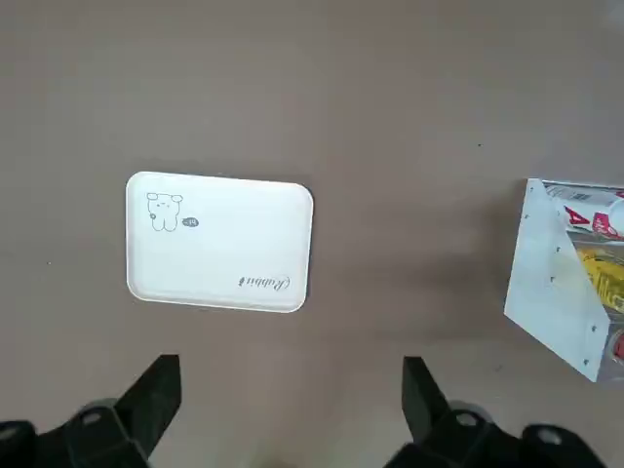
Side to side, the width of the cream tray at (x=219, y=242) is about 22.2cm.
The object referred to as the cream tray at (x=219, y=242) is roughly 31.3cm long.
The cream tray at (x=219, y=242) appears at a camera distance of 63.9cm.
